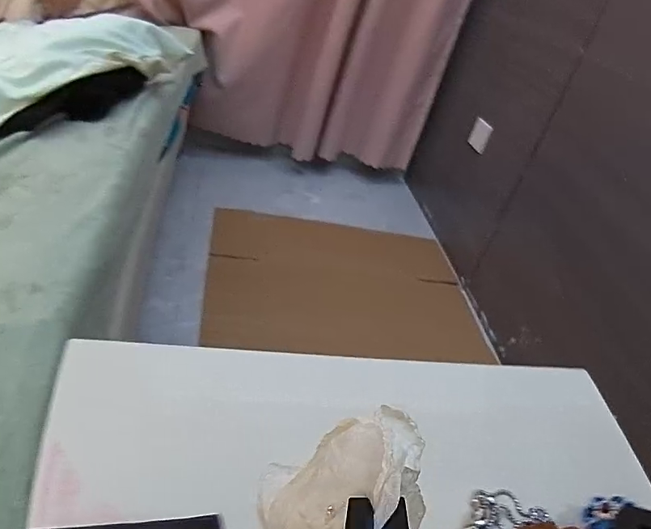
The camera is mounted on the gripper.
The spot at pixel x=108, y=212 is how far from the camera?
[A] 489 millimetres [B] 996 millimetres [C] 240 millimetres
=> A
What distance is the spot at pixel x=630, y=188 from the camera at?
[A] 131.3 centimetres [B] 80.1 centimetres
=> B
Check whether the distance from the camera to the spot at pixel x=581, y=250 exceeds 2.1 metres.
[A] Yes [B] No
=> B
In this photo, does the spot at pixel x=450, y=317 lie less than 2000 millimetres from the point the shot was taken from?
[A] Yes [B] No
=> A
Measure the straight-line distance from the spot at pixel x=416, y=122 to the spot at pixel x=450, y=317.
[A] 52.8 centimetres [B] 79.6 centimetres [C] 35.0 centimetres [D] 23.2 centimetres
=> B
